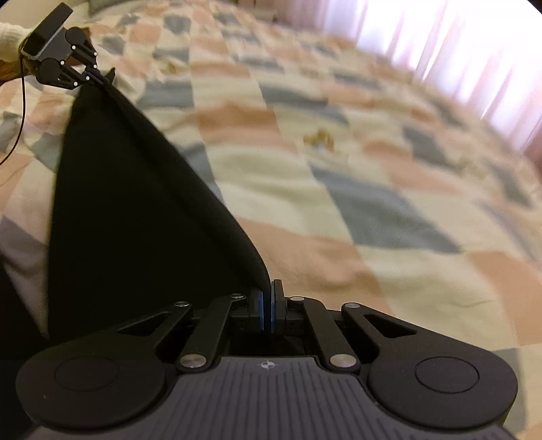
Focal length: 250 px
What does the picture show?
A black gripper in the foreground holds up dark cloth over a pale patterned bedcover, with another gripper at the upper left.
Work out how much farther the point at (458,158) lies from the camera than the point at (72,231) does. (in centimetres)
24.1 cm
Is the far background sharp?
No, it's blurry and bright.
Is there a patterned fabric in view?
Yes, there is.
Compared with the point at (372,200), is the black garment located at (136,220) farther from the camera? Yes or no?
No
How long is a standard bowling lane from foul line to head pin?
It is 60 feet, or about 18.3 metres, long.
